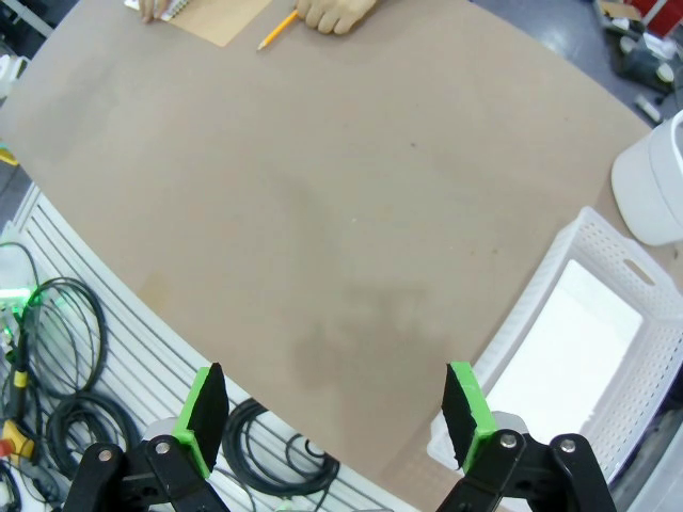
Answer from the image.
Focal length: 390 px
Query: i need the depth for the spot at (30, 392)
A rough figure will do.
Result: Roughly 0.57 meters from the viewpoint.
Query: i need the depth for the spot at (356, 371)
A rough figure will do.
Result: Roughly 0.41 meters from the viewpoint.
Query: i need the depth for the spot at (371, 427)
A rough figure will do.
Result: Roughly 0.40 meters from the viewpoint.
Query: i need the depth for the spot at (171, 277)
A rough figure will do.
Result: Roughly 0.44 meters from the viewpoint.
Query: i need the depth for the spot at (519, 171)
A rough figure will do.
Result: Roughly 0.42 meters from the viewpoint.
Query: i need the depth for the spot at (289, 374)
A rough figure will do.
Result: Roughly 0.42 meters from the viewpoint.
